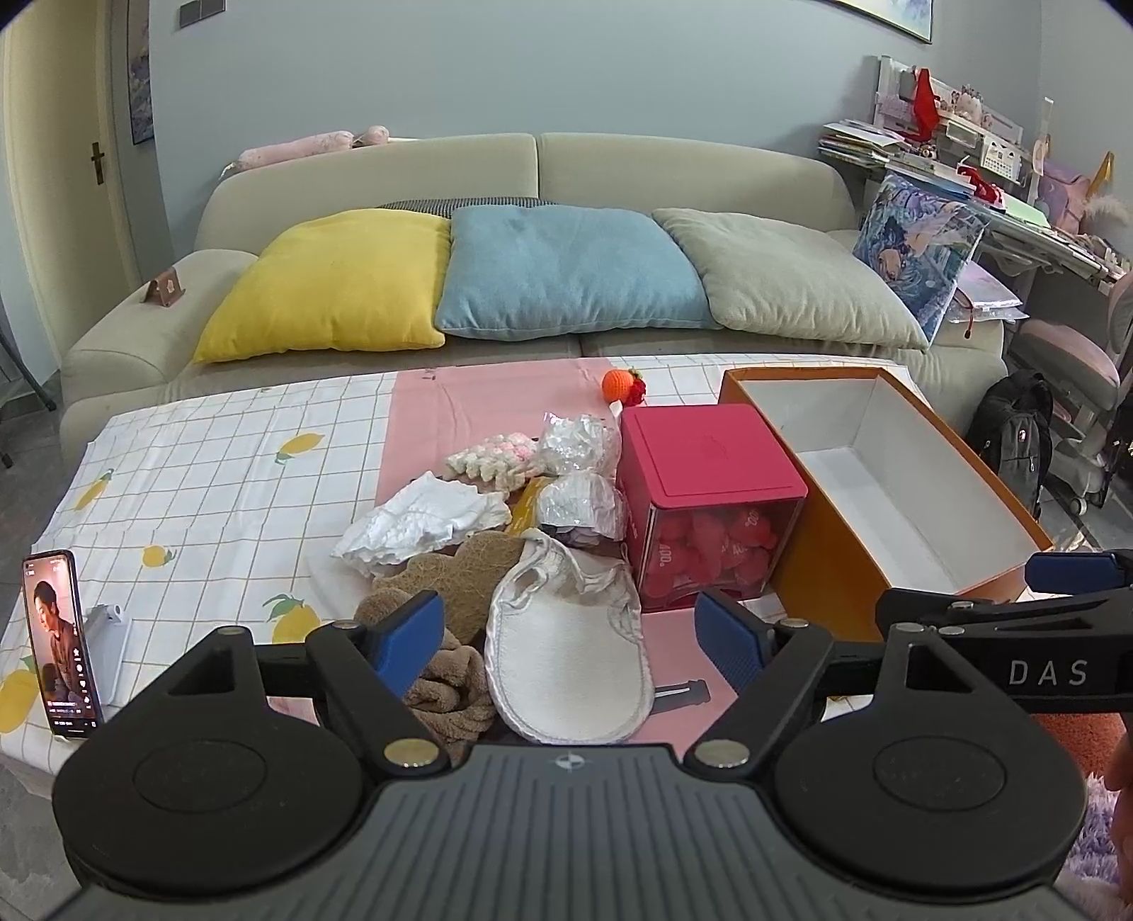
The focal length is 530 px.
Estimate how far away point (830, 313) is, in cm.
75.4
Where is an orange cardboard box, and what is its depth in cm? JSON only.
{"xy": [903, 506], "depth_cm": 49.7}
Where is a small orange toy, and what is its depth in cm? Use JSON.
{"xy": [623, 388], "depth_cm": 61.6}
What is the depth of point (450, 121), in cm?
123.1
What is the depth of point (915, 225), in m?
0.840
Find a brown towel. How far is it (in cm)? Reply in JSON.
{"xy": [450, 698], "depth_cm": 29.5}
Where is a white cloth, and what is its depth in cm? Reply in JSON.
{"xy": [564, 647], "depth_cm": 35.3}
